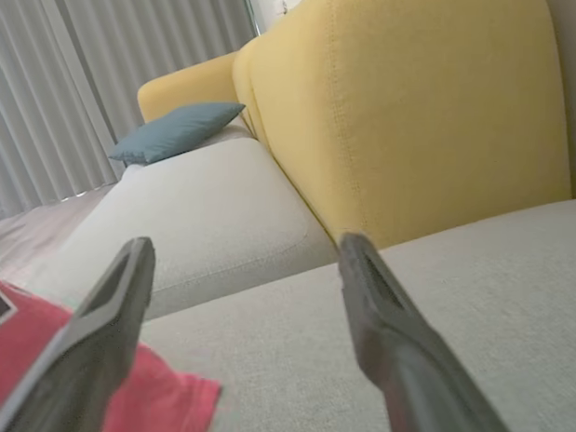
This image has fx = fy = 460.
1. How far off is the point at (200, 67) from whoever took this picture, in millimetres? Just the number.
2816
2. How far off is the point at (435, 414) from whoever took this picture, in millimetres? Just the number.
69
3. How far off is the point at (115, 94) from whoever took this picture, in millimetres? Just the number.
3567
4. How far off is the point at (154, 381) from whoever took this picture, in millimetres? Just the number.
303
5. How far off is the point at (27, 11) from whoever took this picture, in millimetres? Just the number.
3281
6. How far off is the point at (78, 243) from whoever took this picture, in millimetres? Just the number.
904
